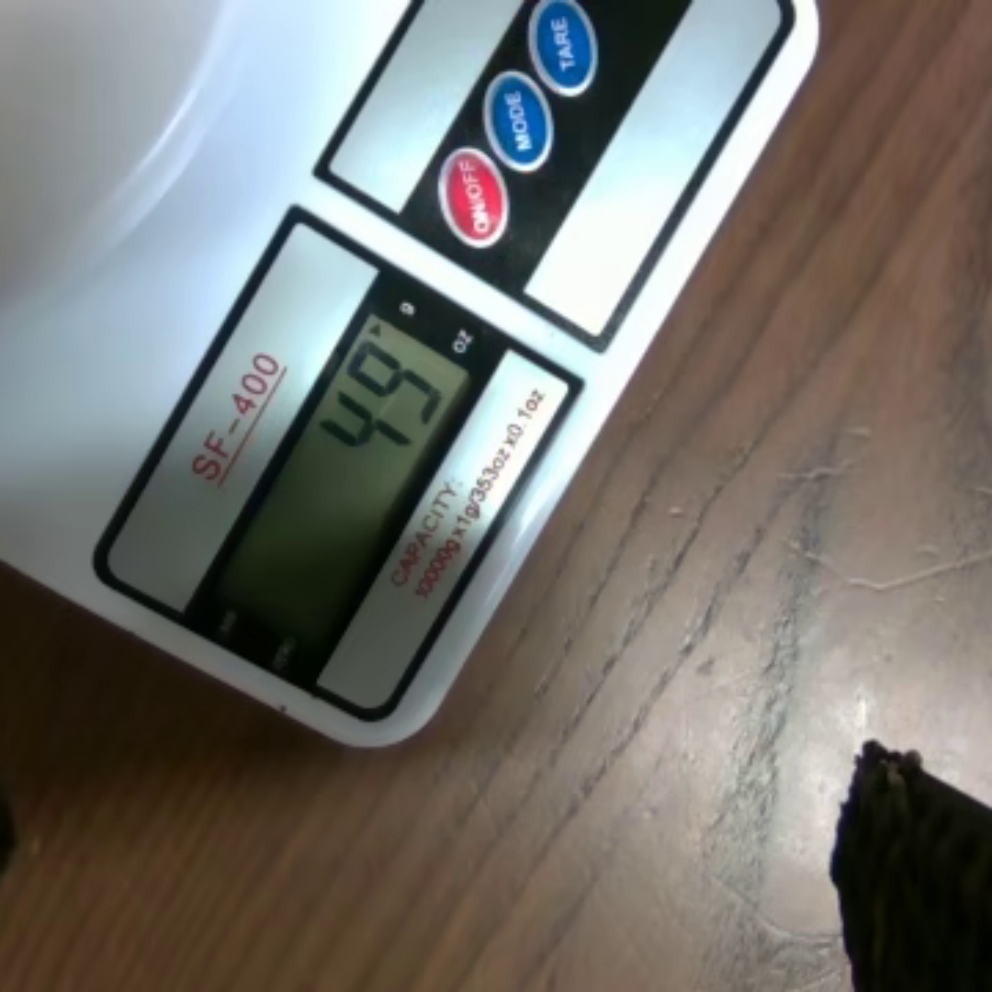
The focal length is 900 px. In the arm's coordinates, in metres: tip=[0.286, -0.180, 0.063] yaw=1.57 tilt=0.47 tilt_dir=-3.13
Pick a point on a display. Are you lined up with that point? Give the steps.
Display: pixel (318, 538)
Where the gripper would land: (426, 701)
Gap right in the image ~ -0.018 m
Gap up in the image ~ 0.027 m
Image right, in the arm's axes = (cos(yaw), sin(yaw)) = (cos(1.57), sin(1.57)) = (0.001, 1.000)
Image up, in the arm's axes = (-sin(yaw), cos(yaw)) = (-1.000, 0.001)
Move = gap right * image right + gap up * image up = -0.018 * (0.001, 1.000) + 0.027 * (-1.000, 0.001) = (-0.027, -0.018) m
Target = tip + move = (0.286, -0.180) + (-0.027, -0.018) = (0.259, -0.198) m
Length of the move = sqrt((-0.027)**2 + (-0.018)**2) = 0.032 m
Lined up (within 0.02 m)? 0.032 >= 0.02, so no
